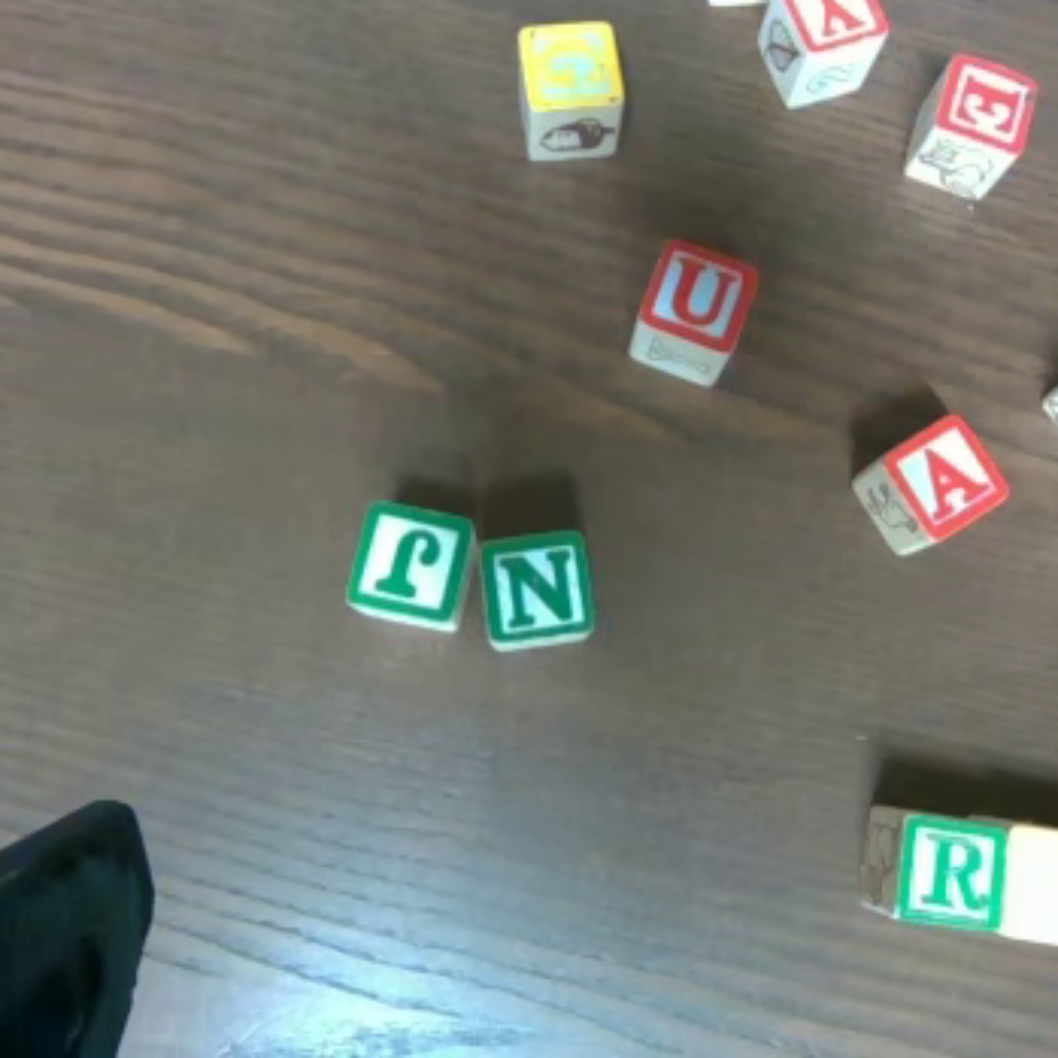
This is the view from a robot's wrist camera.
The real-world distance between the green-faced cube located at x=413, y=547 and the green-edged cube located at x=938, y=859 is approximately 168 millimetres.
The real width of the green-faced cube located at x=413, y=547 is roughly 30 millimetres.
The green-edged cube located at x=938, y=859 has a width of 38 millimetres.
